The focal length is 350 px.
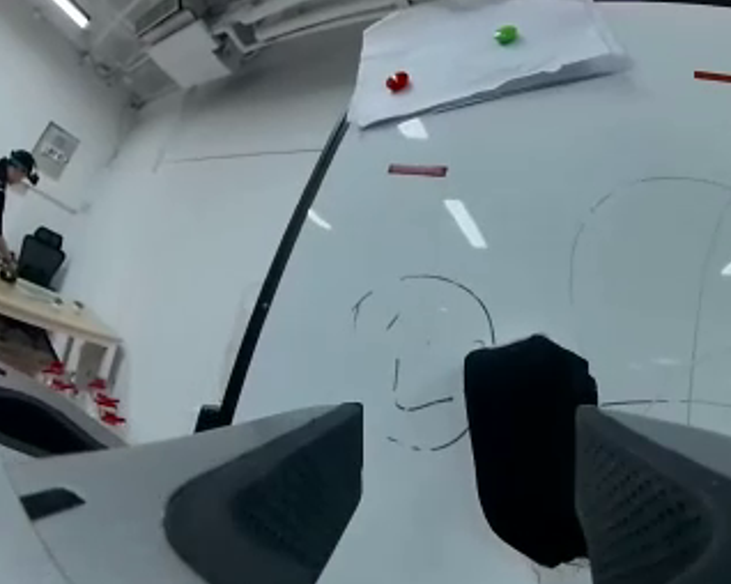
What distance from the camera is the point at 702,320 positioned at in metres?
0.159

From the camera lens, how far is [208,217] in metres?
2.125

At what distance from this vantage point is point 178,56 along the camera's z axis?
250.7 centimetres

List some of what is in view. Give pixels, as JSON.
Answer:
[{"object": "eraser", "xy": [527, 444]}]

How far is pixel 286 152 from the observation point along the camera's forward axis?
76.36 inches

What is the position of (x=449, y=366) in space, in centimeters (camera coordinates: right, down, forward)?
(5.9, 5.5, 24.6)

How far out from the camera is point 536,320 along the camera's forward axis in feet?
0.727

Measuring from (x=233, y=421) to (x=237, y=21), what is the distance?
2.574 metres

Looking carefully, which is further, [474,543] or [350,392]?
[350,392]

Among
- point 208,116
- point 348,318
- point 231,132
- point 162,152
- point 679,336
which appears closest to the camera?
point 679,336

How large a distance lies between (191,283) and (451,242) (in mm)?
1993

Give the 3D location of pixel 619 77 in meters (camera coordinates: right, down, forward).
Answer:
(0.235, -0.205, 0.231)

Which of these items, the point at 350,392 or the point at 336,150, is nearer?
the point at 350,392

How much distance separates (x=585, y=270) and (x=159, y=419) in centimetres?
211.4

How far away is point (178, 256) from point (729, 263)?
8.086 ft

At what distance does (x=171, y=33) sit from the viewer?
7.519ft

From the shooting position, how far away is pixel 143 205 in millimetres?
2761

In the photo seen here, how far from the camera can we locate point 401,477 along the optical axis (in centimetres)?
24.2
